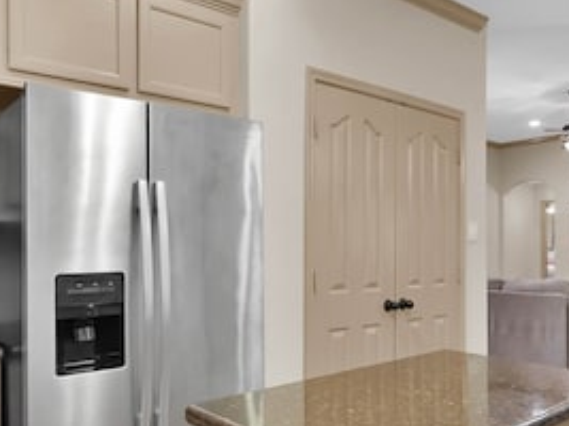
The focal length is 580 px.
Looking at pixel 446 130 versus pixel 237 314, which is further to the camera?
pixel 446 130

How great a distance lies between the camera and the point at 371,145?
2984 millimetres

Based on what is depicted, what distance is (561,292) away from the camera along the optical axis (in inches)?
187

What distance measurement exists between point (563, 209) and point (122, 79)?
7667 mm

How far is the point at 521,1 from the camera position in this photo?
11.3 ft

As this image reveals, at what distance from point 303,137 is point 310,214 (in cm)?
35

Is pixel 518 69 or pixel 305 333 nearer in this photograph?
pixel 305 333

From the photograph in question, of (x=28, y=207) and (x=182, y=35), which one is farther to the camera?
(x=182, y=35)

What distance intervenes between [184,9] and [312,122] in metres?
0.74

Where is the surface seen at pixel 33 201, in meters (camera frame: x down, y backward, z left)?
(-0.03, -1.76, 0.77)

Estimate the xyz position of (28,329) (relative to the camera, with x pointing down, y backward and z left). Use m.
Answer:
(0.36, -1.73, 0.78)

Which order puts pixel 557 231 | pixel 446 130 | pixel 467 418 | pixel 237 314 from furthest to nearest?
pixel 557 231 → pixel 446 130 → pixel 237 314 → pixel 467 418

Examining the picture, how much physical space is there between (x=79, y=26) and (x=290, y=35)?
967mm

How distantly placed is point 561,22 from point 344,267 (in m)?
2.29

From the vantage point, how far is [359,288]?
2846 mm

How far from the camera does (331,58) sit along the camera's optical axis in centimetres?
284

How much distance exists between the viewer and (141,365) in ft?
6.36

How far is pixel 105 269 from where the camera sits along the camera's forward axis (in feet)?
6.21

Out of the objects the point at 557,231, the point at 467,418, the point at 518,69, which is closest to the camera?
the point at 467,418

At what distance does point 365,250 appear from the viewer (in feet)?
9.50

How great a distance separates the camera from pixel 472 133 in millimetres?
3626

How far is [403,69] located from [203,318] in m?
1.85

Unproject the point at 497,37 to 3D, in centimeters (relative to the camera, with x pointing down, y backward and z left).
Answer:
(-132, -453, -161)
